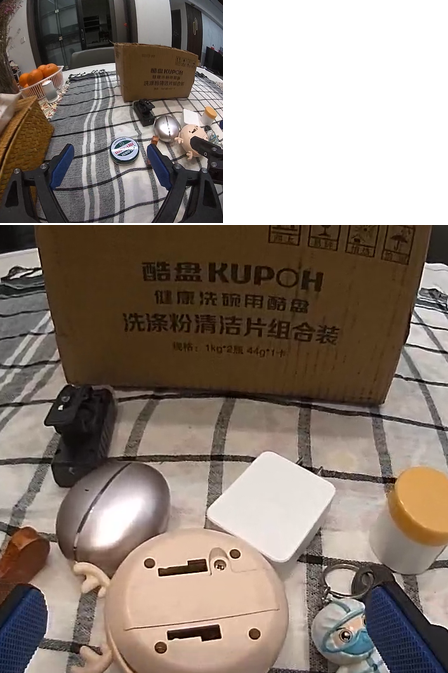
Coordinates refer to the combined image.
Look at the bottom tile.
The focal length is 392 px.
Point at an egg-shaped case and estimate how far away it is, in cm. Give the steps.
Location: (113, 510)
Endpoints: (64, 555), (160, 473)
Size in the image = √((160 − 64)² + (555 − 473)²) = 126 px
Physical size ≈ 5.9 cm
Distance from the camera = focal length × physical size ÷ size in the image = 392 × 5.9 ÷ 126 = 18.4 cm
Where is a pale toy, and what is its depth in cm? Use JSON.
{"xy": [198, 627], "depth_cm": 12.8}
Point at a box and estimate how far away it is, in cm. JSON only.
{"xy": [233, 291], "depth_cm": 20.5}
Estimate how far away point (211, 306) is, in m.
0.21
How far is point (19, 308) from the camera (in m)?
0.39
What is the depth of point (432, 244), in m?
0.58
